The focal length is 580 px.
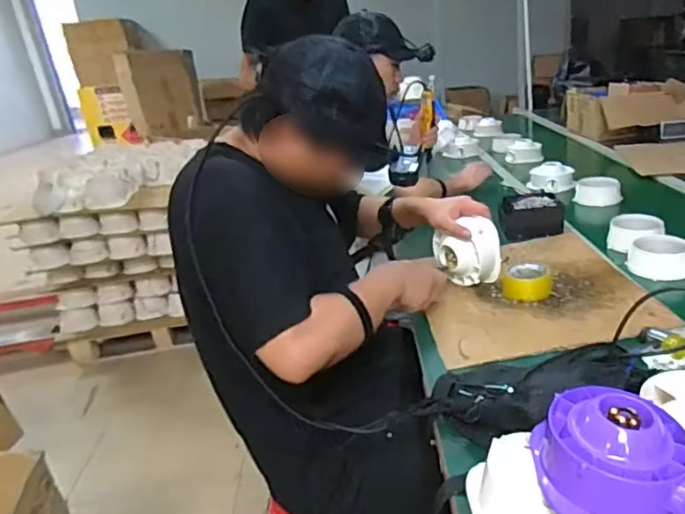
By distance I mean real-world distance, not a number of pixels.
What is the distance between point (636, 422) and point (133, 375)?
2.099m

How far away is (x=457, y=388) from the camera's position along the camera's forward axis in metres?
0.723

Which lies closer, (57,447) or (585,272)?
(585,272)

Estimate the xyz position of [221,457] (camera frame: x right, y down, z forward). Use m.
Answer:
(-0.334, 0.598, 1.834)

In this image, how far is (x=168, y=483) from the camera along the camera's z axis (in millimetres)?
1809

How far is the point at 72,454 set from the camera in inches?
77.60

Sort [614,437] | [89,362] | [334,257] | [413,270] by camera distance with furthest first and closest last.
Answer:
1. [89,362]
2. [334,257]
3. [413,270]
4. [614,437]

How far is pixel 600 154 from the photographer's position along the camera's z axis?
1.962m

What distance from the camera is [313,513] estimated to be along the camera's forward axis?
3.093 feet

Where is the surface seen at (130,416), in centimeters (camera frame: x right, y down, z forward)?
(-66.4, 53.1, 210.3)

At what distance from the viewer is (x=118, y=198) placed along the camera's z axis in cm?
224.0

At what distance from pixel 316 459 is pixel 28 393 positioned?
1656 millimetres

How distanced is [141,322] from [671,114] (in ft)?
7.180

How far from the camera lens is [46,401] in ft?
7.243

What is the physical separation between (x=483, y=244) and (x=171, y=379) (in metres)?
1.540

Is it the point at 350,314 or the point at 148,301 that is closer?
the point at 350,314

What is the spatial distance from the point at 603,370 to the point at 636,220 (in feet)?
2.272

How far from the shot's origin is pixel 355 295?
0.879 meters

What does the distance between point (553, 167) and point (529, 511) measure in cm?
133.9

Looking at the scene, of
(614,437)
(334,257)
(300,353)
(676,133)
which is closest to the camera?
(614,437)

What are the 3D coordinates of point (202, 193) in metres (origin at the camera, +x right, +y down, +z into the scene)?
(-0.175, -0.083, 0.841)

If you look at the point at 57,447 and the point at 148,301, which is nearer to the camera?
the point at 57,447

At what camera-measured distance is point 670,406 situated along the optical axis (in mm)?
569
